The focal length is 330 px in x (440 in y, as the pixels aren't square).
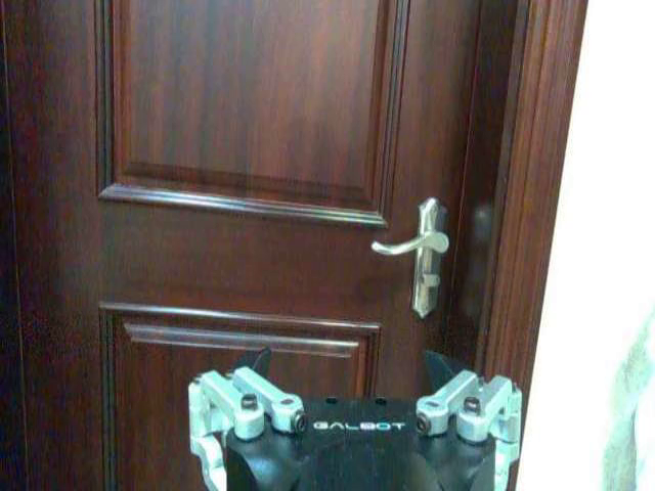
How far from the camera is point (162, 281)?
0.45 meters

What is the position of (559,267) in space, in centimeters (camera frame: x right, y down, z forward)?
(28.2, 1.6, 40.9)

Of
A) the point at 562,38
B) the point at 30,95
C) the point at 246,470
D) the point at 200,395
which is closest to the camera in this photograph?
the point at 246,470

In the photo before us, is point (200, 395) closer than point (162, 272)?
Yes

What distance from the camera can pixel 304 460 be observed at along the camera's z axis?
10.9 cm

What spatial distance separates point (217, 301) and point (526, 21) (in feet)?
1.47

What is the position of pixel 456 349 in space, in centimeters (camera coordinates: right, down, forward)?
(17.0, 10.1, 45.0)

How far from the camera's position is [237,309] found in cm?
46.1

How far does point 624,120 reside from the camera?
390 millimetres

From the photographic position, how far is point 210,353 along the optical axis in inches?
18.37

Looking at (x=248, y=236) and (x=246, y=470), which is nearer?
(x=246, y=470)

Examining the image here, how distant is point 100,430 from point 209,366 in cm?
17.0

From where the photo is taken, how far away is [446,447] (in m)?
0.11

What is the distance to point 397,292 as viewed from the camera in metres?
0.47

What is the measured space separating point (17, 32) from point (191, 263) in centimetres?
28.3

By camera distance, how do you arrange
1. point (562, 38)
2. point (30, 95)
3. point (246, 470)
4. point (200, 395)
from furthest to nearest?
point (30, 95)
point (562, 38)
point (200, 395)
point (246, 470)

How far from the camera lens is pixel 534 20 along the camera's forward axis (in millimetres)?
351

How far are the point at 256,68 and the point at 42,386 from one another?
43.5 cm

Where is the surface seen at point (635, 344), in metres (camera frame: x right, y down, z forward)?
(0.392, 0.091, 0.426)

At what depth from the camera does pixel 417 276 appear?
46.2 centimetres

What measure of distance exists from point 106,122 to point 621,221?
2.120ft

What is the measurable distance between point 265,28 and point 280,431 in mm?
401
